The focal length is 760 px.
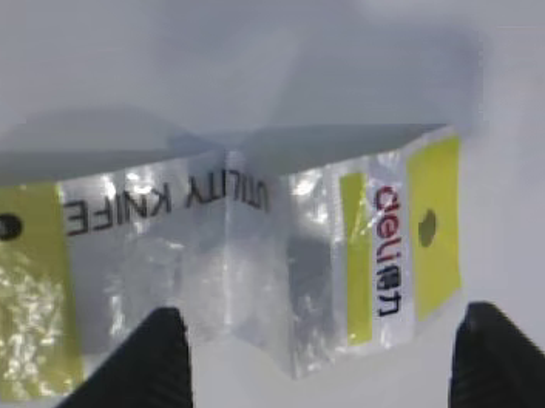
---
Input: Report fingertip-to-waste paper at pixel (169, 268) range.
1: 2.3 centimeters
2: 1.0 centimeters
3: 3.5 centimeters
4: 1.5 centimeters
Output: 3
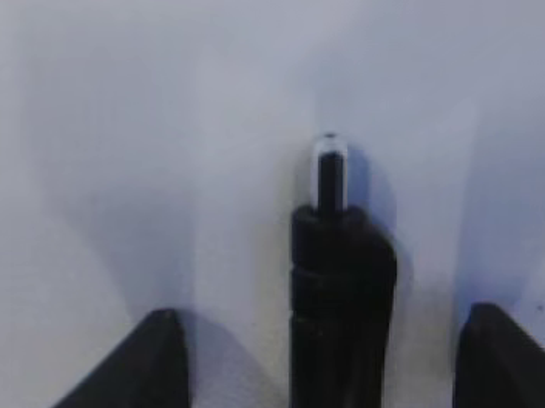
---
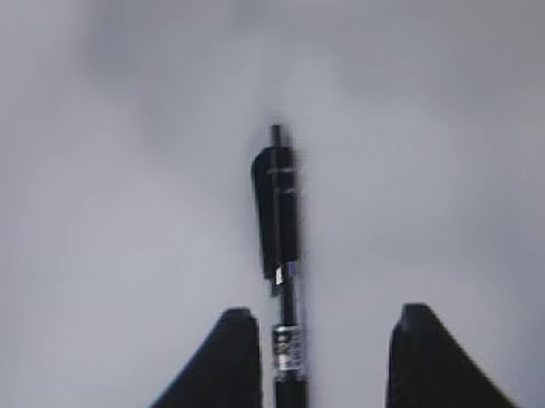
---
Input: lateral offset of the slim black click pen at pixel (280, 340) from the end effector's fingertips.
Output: 1.2 centimeters left
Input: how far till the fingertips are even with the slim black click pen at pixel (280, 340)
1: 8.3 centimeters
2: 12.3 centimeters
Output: 2
